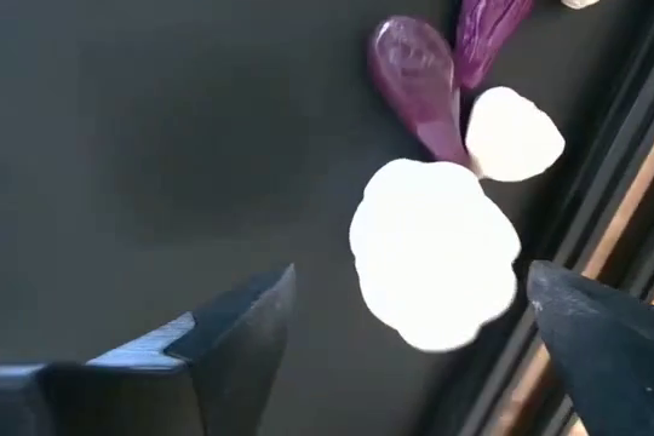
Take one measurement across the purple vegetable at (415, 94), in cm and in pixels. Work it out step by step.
Real size: about 2.5 cm
Endpoints: (386, 100), (457, 86)
Apparent size = sqrt((457 - 386)^2 + (100 - 86)^2) = 72 px
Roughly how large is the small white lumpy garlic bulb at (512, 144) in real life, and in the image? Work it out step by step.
Real size: about 3.5 cm
Endpoints: (474, 105), (540, 172)
Apparent size = sqrt((540 - 474)^2 + (172 - 105)^2) = 94 px
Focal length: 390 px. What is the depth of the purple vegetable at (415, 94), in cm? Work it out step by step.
Distance from the camera = focal length * real size / apparent size = 390 * 2.5 / 72 = 13.5 cm
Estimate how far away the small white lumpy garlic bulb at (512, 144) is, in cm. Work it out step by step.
Distance from the camera = focal length * real size / apparent size = 390 * 3.5 / 94 = 14.5 cm
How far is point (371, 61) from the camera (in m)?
0.134
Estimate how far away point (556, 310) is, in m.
0.092
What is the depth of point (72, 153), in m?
0.128
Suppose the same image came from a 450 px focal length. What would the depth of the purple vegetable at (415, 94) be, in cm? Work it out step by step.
Distance from the camera = focal length * real size / apparent size = 450 * 2.5 / 72 = 15.6 cm
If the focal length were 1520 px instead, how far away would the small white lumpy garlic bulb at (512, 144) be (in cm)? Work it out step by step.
Distance from the camera = focal length * real size / apparent size = 1520 * 3.5 / 94 = 56.6 cm
